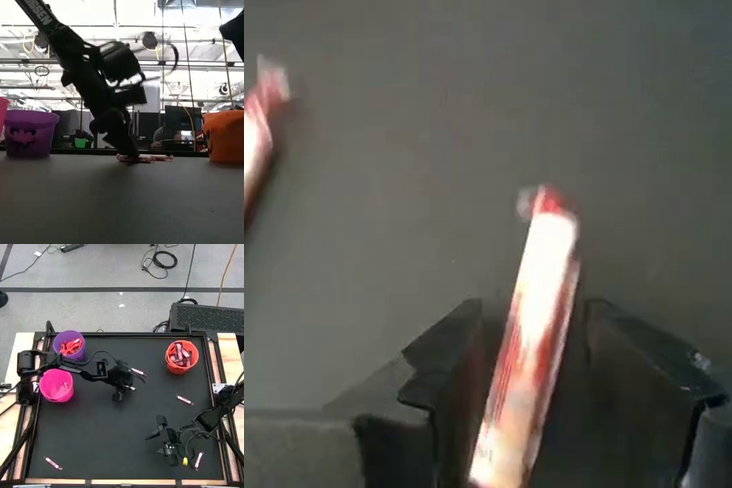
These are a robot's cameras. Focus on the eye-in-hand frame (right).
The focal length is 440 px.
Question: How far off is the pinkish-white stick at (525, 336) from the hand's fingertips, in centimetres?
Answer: 0.9 cm.

